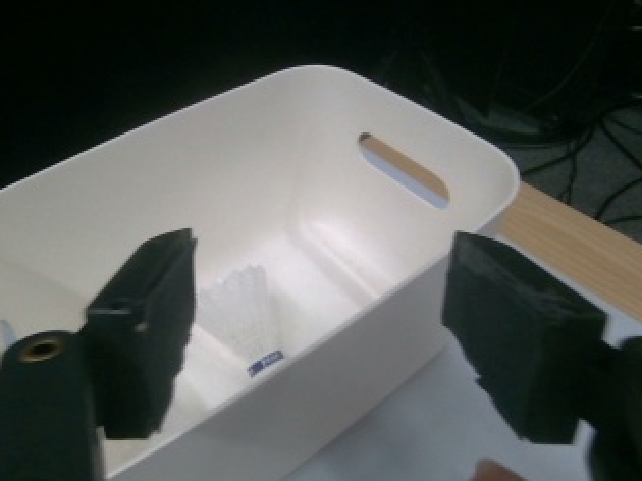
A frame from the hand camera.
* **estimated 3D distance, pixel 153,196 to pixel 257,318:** 0.122 meters
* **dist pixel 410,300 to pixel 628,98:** 1.854 meters
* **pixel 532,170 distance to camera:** 1.449 meters
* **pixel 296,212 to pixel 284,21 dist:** 1.084 meters
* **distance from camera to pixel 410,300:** 0.199 meters
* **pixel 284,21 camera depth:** 1.279 meters
